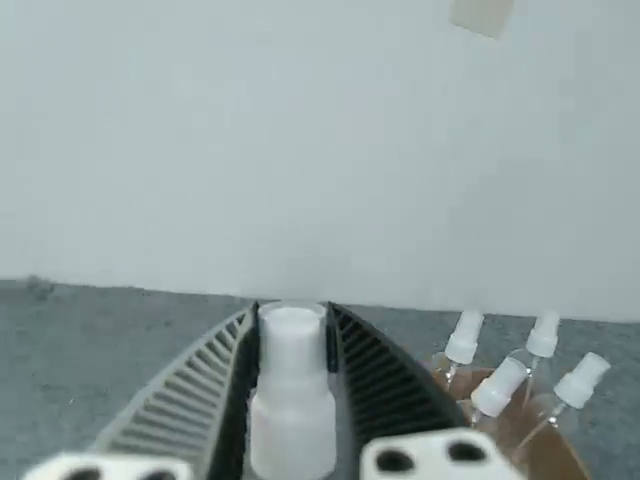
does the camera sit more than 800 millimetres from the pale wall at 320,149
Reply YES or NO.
NO.
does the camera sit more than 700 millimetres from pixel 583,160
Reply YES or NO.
NO.
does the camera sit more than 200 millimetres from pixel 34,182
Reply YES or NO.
YES.
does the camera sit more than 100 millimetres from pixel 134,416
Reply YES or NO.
NO.
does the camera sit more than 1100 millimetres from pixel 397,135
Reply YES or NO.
NO.
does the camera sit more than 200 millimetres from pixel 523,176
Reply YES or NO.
YES.
